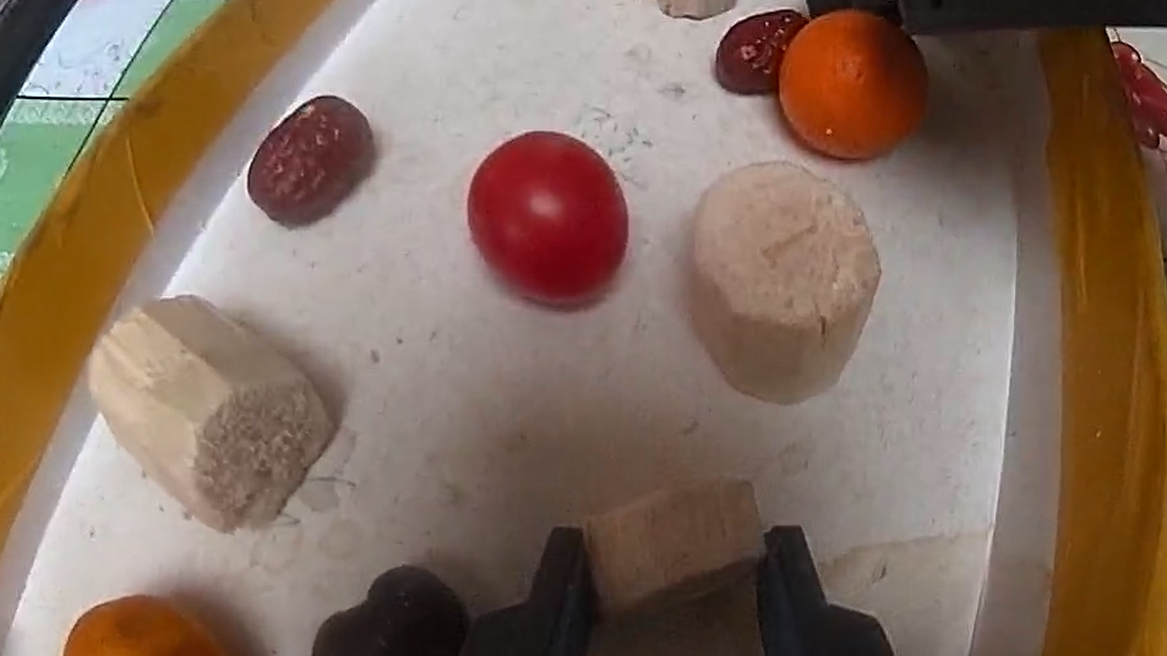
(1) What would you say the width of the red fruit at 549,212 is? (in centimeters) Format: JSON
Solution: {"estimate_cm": 3.3}
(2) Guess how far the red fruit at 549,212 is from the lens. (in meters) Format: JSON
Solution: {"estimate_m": 0.130}
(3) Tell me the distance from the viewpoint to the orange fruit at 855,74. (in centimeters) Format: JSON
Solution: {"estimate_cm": 15.1}
